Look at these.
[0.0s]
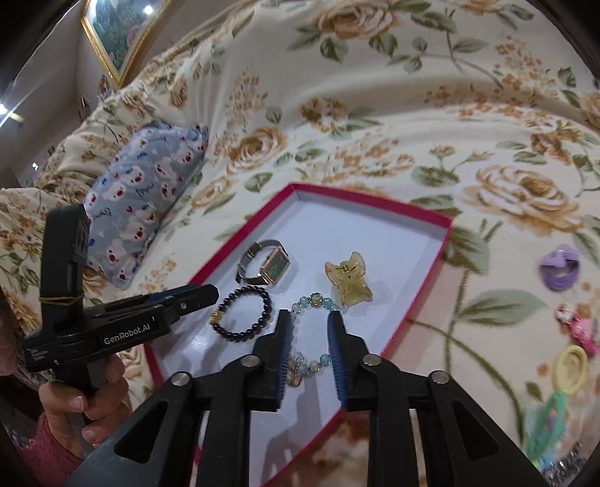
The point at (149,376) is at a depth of two hundred thirty-seven millimetres.
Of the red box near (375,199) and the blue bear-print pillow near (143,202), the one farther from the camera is the blue bear-print pillow.
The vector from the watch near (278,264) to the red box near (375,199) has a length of one hundred twenty millimetres.
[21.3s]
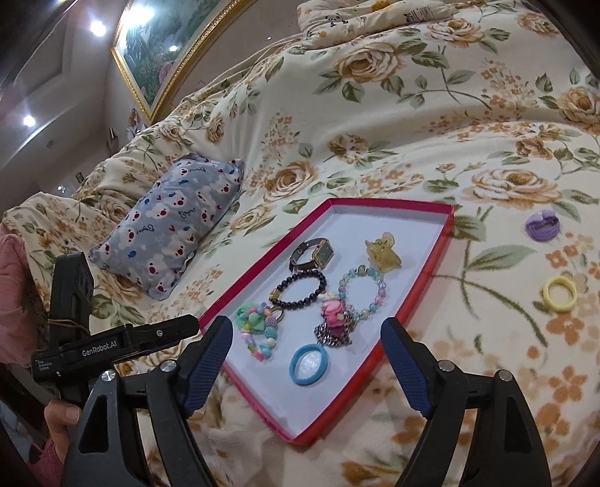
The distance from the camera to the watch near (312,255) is two hundred eighty-five millimetres.
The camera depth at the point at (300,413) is one hundred fifty-five millimetres.
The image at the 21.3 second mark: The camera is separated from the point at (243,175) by seven hundred sixty-seven millimetres.
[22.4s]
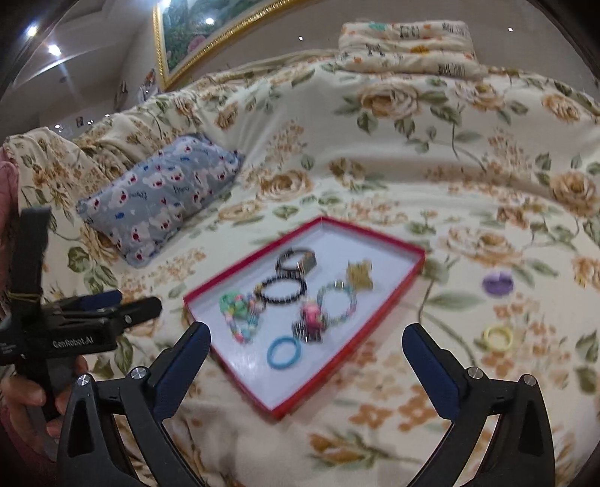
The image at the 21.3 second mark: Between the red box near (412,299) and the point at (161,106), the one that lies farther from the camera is the point at (161,106).
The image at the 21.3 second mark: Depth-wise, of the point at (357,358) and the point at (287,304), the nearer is the point at (357,358).
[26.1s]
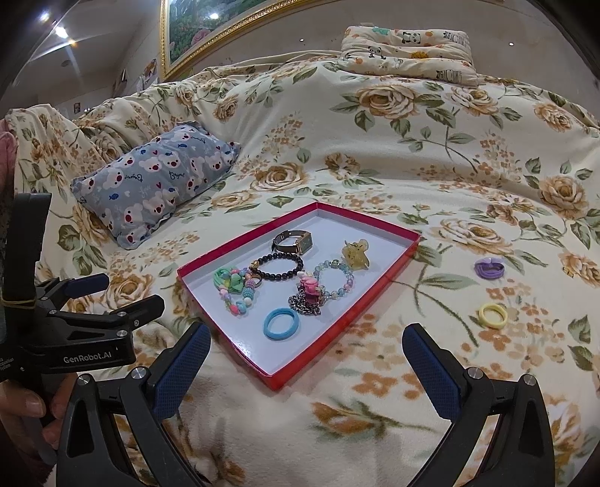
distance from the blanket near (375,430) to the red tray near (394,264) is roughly one hundred eighty-eight millimetres
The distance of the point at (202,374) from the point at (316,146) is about six hundred twenty-six millimetres.
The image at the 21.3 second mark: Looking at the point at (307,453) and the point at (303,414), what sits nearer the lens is the point at (307,453).
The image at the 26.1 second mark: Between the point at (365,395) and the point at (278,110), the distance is seven hundred sixty-nine millimetres.
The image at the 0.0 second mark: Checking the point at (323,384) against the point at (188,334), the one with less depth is the point at (323,384).
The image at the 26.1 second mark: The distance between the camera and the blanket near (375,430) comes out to one hundred fifteen millimetres.
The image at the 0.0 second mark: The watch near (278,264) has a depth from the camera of two hundred thirty-two millimetres.
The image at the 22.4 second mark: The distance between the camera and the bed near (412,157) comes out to four hundred ninety-seven millimetres.
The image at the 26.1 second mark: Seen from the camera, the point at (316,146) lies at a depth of six hundred fifteen millimetres.
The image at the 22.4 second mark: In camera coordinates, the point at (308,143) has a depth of six hundred twelve millimetres.
